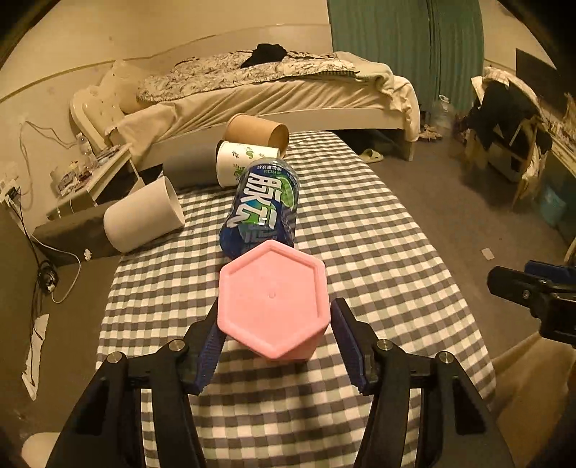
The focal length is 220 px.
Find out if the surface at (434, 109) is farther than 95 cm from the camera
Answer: Yes
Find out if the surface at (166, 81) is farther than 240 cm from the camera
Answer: No
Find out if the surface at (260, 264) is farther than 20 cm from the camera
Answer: No
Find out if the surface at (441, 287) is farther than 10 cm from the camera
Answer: Yes
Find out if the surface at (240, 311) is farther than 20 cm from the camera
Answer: No
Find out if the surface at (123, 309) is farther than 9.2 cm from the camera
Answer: Yes
